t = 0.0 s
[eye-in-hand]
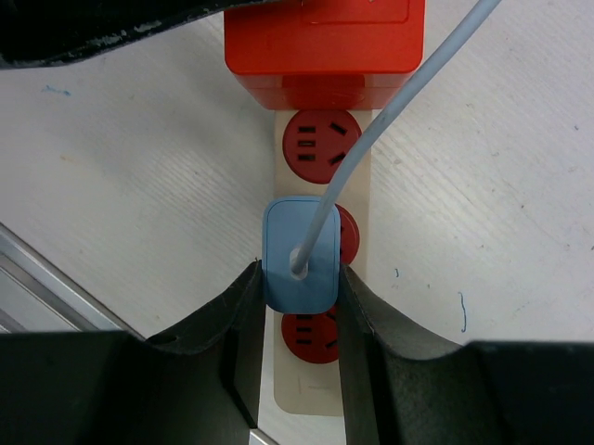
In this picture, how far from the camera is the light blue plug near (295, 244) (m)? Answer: 0.131
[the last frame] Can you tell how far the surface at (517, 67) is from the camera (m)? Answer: 0.187
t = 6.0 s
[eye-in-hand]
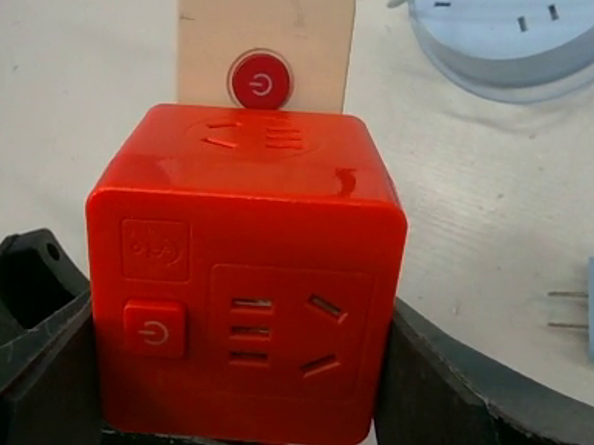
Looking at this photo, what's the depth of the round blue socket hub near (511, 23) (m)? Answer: 0.281
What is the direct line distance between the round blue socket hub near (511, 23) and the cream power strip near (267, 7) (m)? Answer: 0.168
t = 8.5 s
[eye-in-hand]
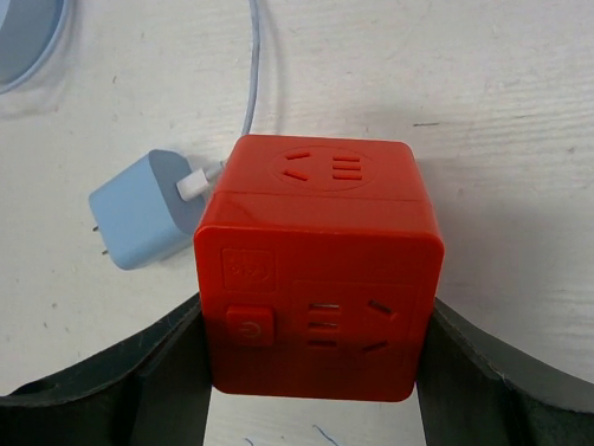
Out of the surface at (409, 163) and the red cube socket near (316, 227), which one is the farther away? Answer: surface at (409, 163)
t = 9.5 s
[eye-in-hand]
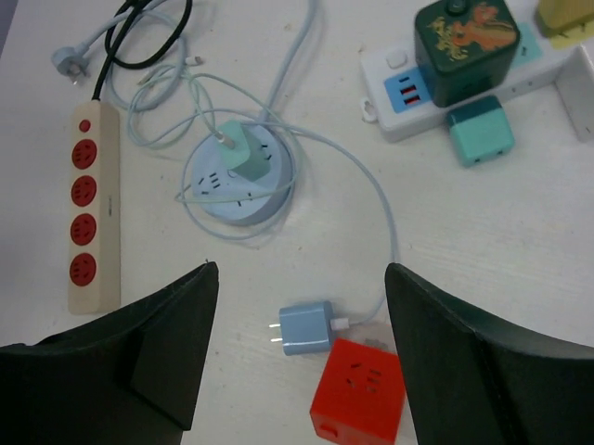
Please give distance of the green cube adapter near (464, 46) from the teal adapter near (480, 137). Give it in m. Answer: 0.076
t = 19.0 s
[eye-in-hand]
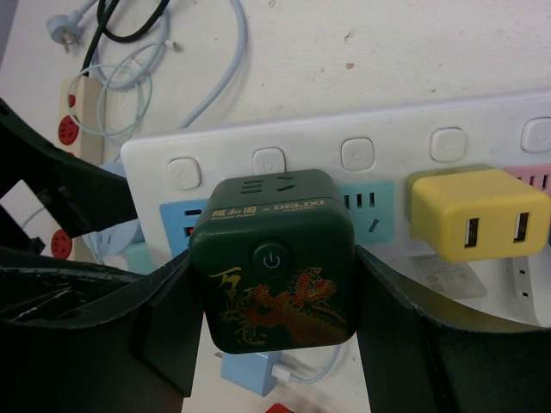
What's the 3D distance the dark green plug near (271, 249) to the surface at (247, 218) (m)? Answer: 0.013
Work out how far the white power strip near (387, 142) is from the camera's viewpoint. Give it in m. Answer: 0.155
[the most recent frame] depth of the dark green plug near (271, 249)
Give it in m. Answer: 0.111
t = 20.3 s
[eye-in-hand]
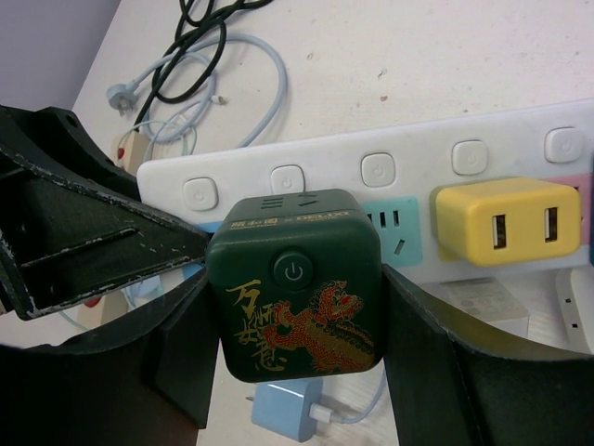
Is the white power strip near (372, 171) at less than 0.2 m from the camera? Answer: Yes.
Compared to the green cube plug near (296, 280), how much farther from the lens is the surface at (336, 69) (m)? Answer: 0.241
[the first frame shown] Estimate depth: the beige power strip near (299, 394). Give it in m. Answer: 0.189
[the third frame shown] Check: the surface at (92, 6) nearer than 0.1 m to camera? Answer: No.
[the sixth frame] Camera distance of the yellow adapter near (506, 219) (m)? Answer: 0.134
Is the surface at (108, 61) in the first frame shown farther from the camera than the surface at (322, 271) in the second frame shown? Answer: Yes.
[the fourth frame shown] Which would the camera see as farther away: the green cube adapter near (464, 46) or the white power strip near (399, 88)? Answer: white power strip
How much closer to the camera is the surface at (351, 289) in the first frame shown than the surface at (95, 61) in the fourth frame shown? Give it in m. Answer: 0.361
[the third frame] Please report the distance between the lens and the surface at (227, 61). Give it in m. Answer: 0.214
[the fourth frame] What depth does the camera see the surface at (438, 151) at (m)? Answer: 0.321
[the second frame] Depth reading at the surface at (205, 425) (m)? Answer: 0.127
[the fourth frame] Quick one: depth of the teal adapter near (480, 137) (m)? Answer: 0.288
